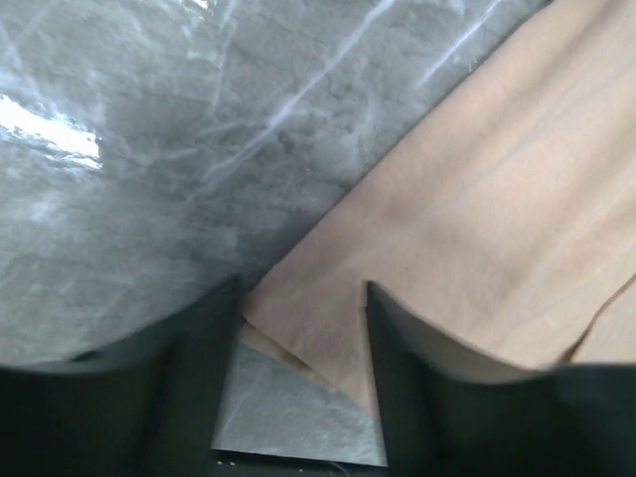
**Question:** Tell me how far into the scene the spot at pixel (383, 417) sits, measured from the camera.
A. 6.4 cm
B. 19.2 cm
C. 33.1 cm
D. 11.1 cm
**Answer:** D

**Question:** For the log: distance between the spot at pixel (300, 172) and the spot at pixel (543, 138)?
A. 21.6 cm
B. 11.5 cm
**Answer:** B

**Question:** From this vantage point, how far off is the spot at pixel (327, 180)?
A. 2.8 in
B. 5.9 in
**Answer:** B

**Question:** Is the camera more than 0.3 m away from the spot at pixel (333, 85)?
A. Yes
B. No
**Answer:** B

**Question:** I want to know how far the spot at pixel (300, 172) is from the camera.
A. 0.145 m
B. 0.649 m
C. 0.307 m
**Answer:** A

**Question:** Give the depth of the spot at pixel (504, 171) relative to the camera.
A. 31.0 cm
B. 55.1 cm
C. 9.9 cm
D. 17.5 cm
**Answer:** D

